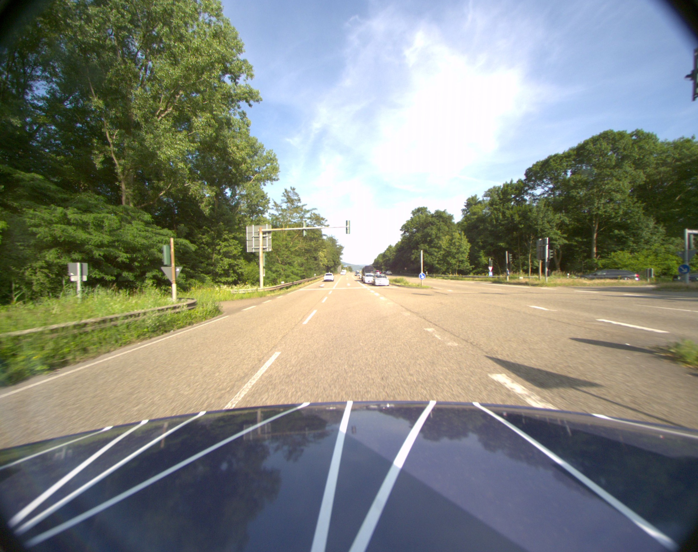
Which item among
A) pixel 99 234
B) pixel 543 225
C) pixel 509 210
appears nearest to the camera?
pixel 99 234

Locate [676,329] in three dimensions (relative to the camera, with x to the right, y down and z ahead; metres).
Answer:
(8.15, 1.26, 6.12)

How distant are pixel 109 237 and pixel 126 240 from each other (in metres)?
1.02

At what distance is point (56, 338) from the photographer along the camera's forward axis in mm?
4800

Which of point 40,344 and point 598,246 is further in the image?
point 598,246

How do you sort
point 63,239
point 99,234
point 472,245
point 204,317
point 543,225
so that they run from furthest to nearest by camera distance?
1. point 472,245
2. point 543,225
3. point 99,234
4. point 63,239
5. point 204,317

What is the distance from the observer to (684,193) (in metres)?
38.6

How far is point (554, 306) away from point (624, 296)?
6.22m

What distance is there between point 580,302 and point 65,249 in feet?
101

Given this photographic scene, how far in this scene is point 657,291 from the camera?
13.7 metres

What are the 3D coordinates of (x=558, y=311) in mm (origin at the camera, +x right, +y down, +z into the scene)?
(7509, 1196, 8845)

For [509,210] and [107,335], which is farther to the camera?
[509,210]

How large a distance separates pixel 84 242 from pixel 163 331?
17661 mm

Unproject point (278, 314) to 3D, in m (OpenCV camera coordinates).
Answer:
(-3.20, 1.59, 10.93)

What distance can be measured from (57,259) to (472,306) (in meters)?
25.6

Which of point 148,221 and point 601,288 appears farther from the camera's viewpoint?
point 148,221

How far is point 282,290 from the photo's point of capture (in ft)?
78.1

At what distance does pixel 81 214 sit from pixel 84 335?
20.0m

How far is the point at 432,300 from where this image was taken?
13547 millimetres

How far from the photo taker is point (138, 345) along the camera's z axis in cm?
635

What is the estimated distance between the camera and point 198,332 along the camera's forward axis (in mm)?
7908

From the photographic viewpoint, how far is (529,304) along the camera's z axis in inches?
423

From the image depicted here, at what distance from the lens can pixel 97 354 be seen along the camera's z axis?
5.42 m
